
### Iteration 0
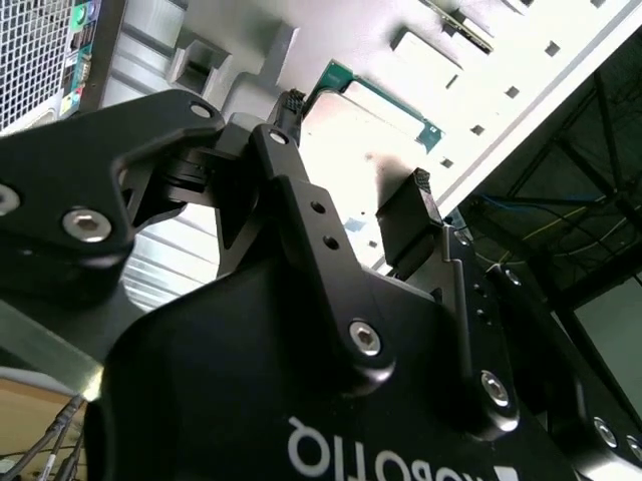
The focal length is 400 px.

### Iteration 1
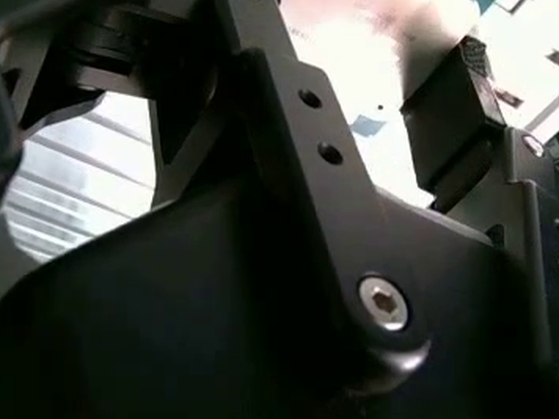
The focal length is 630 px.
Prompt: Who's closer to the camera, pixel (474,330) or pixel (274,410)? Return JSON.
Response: {"answer": "pixel (274,410)"}

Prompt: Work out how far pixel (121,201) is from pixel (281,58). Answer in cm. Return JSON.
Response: {"answer_cm": 40.3}

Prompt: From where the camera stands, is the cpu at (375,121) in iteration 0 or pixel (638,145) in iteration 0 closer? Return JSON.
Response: {"answer": "cpu at (375,121) in iteration 0"}

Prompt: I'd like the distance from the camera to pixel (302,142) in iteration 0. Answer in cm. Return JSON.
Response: {"answer_cm": 14.2}

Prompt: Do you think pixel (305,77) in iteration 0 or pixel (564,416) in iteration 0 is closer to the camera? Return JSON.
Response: {"answer": "pixel (564,416) in iteration 0"}

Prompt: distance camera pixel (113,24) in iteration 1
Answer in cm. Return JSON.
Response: {"answer_cm": 10.5}

